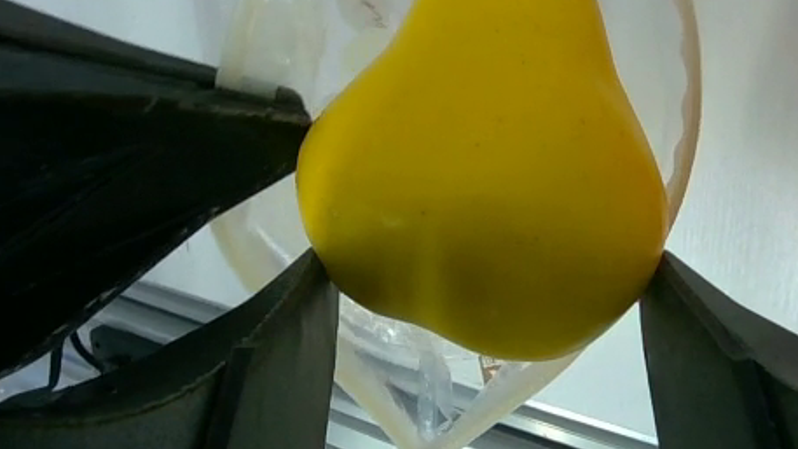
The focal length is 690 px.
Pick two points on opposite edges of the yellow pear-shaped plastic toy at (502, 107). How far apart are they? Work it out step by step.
Physical span ≈ 6.1 cm
Opposite edges: (399, 33), (665, 225)
Apparent span = √((665 − 399)² + (225 − 33)²) = 328 px
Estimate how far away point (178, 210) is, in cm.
14.4
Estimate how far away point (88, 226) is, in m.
0.13
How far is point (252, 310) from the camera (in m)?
0.11
